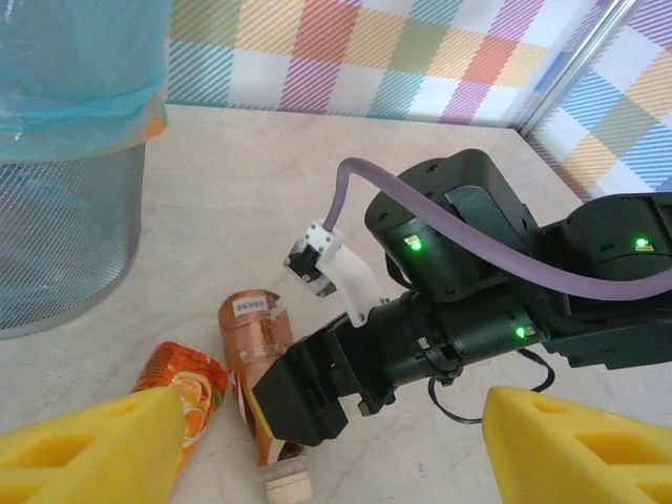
So how far away from us is pixel <154, 155> in this picture? (in inches)

20.0 inches

So how far away from us is pixel <547, 400> in this picture? (in inches)

3.2 inches

So how far away from us is pixel <515, 405> in this picture? (in inches)

3.1 inches

